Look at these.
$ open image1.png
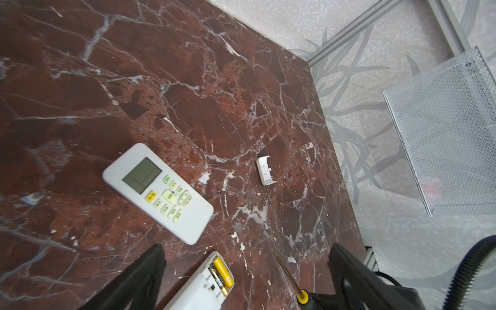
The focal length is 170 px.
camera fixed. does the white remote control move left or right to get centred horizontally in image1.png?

right

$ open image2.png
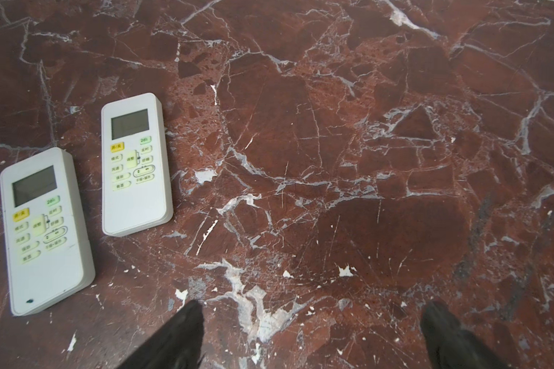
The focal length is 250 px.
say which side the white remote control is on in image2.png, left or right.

left

